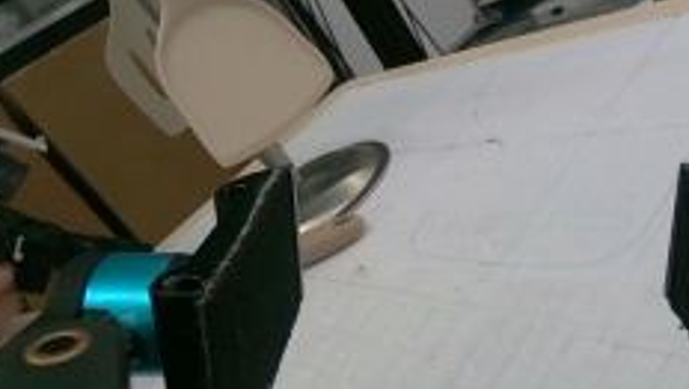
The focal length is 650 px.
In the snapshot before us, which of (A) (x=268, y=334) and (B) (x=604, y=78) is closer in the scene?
(A) (x=268, y=334)

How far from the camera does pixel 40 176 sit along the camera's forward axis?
1.896m

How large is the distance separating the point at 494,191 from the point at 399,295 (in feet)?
0.260

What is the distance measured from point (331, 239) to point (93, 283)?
1.060ft

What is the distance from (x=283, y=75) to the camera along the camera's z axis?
0.425m

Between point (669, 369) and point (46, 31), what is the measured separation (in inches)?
86.82

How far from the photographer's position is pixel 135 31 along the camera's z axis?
0.450 metres

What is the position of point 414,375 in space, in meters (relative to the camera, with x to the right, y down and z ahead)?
(0.029, 0.075, 0.265)

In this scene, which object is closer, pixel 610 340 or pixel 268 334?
pixel 268 334

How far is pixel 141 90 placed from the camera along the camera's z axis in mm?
483

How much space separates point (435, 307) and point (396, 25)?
139.4 centimetres

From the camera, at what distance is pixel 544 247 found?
0.280m

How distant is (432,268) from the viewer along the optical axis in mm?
323

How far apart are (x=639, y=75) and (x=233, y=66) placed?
24.8 centimetres

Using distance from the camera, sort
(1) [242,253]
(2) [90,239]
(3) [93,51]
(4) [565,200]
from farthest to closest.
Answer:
(3) [93,51] → (2) [90,239] → (4) [565,200] → (1) [242,253]

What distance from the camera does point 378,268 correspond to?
1.163ft

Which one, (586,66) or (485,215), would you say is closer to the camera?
(485,215)

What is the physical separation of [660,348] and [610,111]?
0.177 m

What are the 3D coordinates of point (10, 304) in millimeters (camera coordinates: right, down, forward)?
(-205, 68, 424)

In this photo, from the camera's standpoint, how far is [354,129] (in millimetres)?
589

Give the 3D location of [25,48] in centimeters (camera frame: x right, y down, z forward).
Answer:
(-94.1, -43.4, 202.6)

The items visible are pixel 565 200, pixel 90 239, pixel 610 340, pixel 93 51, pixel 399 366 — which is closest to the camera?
pixel 610 340

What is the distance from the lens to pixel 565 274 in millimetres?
259
